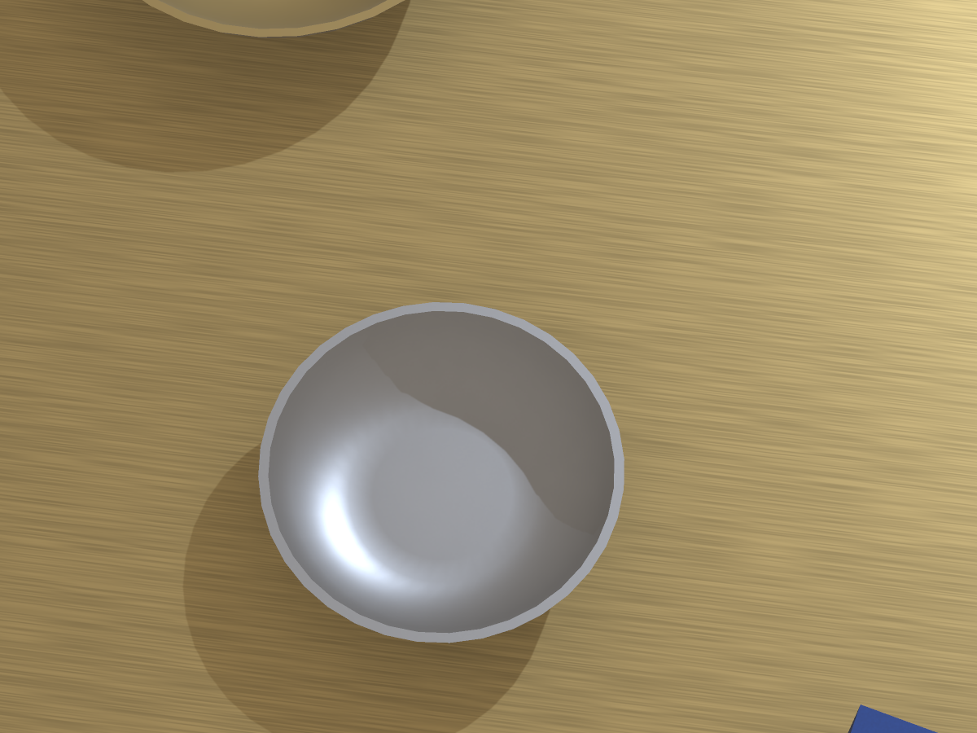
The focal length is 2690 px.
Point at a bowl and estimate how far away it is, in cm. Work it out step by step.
Location: (441, 472)
Opposite edges: (259, 464), (623, 480)
Size in pixels = sqrt((623 - 259)^2 + (480 - 464)^2) = 364 px
Physical size: about 10.9 cm
Distance = focal length * physical size / size in pixels = 2690 * 10.9 / 364 = 80.6 cm
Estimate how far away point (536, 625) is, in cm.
81.6
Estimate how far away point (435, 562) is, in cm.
82.0
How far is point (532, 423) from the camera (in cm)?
83.6
